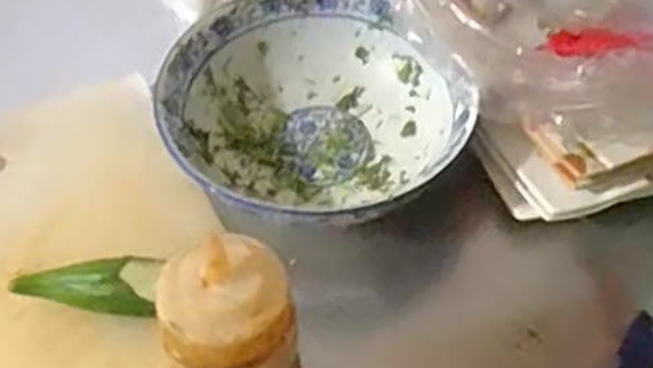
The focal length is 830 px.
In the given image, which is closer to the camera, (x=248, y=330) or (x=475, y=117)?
(x=248, y=330)

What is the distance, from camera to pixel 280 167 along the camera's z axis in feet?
1.896

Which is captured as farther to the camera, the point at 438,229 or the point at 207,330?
the point at 438,229

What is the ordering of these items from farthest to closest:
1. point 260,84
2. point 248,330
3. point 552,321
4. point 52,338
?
point 260,84 → point 552,321 → point 52,338 → point 248,330

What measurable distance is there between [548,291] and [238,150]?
0.761 ft

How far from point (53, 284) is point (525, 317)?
302mm

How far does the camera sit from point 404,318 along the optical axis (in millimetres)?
553

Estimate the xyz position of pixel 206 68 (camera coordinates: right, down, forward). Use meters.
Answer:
(-0.084, -0.081, 0.577)

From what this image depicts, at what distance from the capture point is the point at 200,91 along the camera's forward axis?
0.572 meters

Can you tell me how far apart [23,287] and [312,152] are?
0.695ft

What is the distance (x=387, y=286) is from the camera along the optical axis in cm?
55.5

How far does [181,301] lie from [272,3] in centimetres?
31.0

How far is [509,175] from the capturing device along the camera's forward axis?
539mm

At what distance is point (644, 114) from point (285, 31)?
257 mm

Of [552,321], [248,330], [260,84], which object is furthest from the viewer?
[260,84]

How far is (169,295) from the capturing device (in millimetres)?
343

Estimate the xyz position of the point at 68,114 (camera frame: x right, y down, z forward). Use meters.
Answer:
(-0.194, -0.053, 0.623)

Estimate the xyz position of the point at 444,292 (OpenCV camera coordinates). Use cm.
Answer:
(8.0, 7.3, 55.9)

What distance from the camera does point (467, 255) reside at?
562mm

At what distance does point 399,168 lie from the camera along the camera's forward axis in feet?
1.855

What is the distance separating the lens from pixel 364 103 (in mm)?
606

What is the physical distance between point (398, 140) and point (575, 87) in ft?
0.496

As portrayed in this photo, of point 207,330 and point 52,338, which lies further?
point 52,338
